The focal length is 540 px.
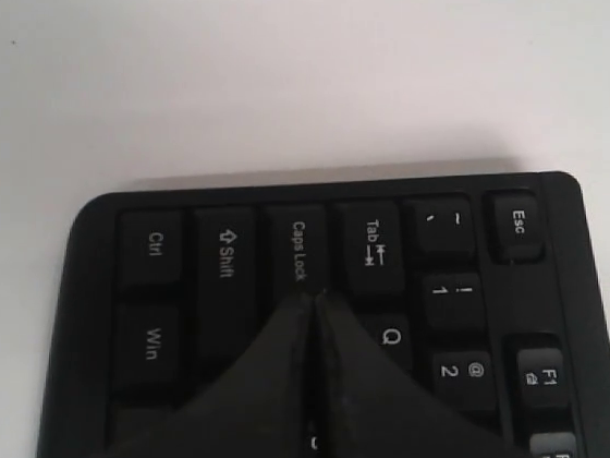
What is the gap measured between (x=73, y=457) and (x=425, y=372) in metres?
0.09

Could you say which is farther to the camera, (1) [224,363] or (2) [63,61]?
(2) [63,61]

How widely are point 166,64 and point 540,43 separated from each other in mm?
118

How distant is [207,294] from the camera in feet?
0.44

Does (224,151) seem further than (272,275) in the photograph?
Yes

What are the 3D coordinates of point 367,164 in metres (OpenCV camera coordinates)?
(0.019, -0.019, 0.160)

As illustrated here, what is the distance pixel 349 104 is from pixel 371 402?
0.11 metres

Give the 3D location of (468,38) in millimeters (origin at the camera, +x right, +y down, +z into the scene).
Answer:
(52, -61, 170)

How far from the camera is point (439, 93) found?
0.17 m

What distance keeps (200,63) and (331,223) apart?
7.0cm

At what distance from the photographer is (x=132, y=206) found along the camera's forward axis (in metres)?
0.14

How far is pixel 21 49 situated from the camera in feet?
0.55

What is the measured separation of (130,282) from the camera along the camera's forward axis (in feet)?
0.45

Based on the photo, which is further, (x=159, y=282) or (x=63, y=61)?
(x=63, y=61)

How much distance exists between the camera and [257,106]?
0.16 meters

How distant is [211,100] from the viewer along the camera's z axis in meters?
0.16

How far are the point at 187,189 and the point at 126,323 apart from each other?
4.3cm

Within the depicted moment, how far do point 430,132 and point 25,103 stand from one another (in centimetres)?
12.3

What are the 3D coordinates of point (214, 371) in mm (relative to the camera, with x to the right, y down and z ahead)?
(-22, 34, 131)

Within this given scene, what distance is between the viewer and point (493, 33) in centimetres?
17.0

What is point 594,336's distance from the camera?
0.437 feet
